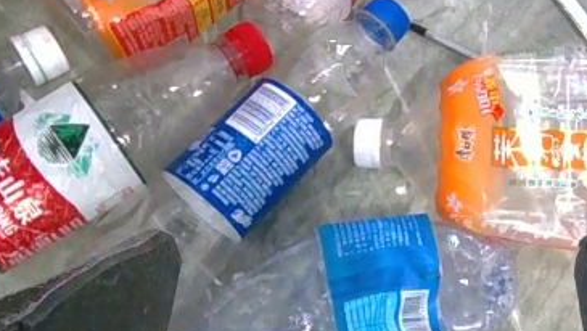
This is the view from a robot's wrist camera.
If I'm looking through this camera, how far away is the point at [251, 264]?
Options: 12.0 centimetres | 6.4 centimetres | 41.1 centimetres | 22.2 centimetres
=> 41.1 centimetres
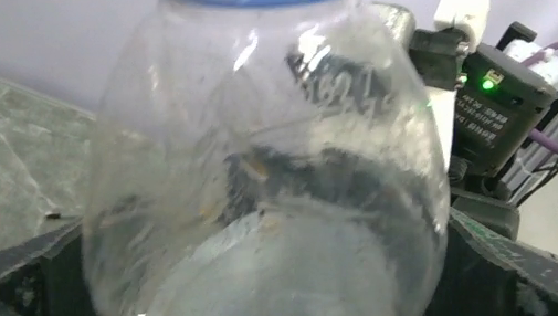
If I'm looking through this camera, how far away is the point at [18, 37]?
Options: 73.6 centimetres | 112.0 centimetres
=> 73.6 centimetres
